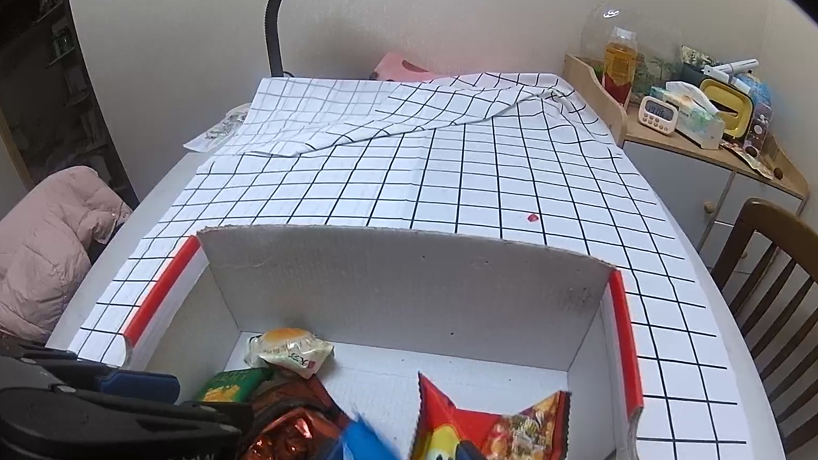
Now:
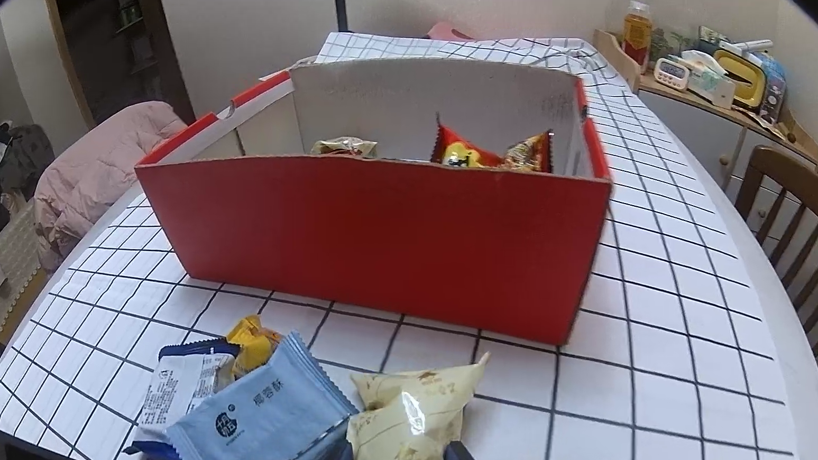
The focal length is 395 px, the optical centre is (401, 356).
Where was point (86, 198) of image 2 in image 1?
[16, 294]
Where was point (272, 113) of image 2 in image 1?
[184, 315]
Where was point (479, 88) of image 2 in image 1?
[471, 275]
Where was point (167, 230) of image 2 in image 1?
out of view
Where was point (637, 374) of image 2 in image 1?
out of view
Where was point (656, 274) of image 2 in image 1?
out of view
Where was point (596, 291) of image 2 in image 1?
out of view
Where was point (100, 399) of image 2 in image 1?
out of view
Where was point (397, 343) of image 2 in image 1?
out of view
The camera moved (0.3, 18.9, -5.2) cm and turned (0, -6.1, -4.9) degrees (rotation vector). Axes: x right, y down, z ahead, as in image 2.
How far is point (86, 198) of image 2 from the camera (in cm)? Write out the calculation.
Match in image 1: (16, 294)
Lens distortion: too large to triangulate
Depth by eye ≈ 70.3 cm
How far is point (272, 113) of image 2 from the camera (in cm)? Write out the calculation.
Match in image 1: (184, 315)
Lens distortion: too large to triangulate
Depth by eye ≈ 30.5 cm
